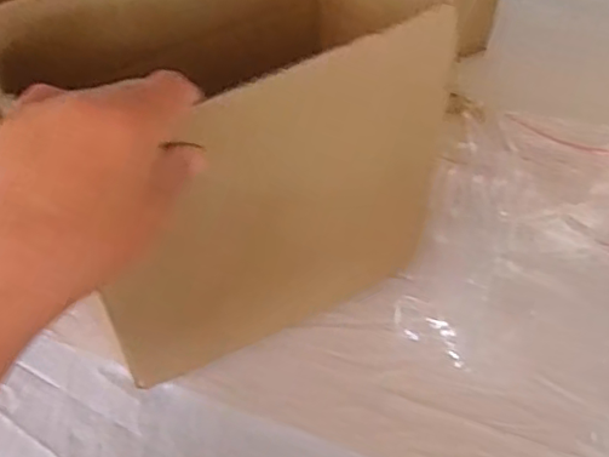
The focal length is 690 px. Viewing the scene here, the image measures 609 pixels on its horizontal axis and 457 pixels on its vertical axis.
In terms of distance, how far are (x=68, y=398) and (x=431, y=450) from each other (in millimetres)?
239

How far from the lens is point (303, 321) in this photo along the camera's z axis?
18.94 inches

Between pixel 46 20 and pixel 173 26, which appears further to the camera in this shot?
pixel 173 26

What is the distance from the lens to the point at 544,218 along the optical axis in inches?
21.24

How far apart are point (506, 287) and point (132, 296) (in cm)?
25.8

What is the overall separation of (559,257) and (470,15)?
282 millimetres

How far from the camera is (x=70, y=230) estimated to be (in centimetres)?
24.7

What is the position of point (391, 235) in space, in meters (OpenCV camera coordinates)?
(0.058, 0.005, 0.478)

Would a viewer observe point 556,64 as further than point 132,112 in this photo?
Yes

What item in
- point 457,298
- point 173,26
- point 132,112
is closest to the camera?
point 132,112

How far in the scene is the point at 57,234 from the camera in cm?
24.6

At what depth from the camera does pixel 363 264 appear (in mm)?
480

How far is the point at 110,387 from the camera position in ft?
1.523

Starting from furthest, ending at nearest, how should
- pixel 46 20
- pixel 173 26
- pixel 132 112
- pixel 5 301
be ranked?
pixel 173 26
pixel 46 20
pixel 132 112
pixel 5 301

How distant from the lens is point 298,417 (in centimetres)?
44.3

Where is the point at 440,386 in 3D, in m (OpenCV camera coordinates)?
(0.086, 0.101, 0.456)

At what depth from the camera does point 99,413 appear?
0.452m

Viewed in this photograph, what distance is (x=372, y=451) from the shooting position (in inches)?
16.84

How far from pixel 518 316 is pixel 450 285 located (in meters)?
0.048

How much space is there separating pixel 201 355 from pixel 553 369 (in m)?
0.226

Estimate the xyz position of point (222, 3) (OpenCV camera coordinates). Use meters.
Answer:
(-0.054, -0.145, 0.444)

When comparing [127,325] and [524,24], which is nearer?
[127,325]

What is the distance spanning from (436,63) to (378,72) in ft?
0.141
